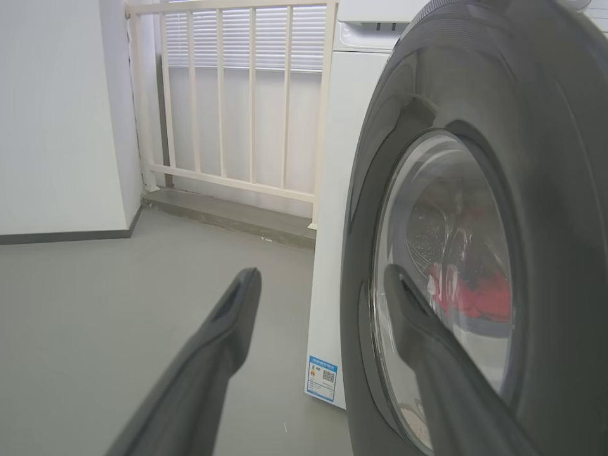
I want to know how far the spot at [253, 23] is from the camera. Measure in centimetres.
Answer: About 138.1 centimetres.
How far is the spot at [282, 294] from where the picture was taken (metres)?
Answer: That's 1.178 metres.
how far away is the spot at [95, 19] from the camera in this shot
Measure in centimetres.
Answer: The camera is 130.5 centimetres from the spot at [95, 19].
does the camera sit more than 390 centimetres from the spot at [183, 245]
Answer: No
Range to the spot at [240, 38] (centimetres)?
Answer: Somewhere near 144.7 centimetres.
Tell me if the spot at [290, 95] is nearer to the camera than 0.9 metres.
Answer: No
